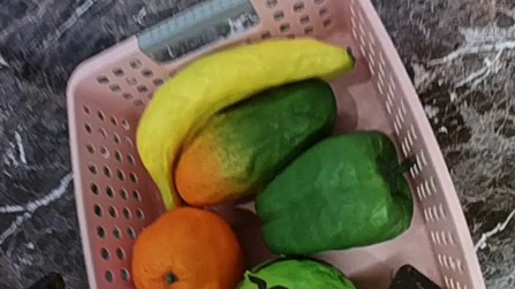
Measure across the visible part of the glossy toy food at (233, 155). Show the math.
True size ≈ 12.2 cm
Edge pixels: (180, 198), (325, 81)
Size in pixels = √((325 − 180)² + (198 − 81)²) = 186 px
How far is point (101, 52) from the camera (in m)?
0.39
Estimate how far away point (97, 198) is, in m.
0.25
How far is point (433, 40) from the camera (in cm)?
26.5
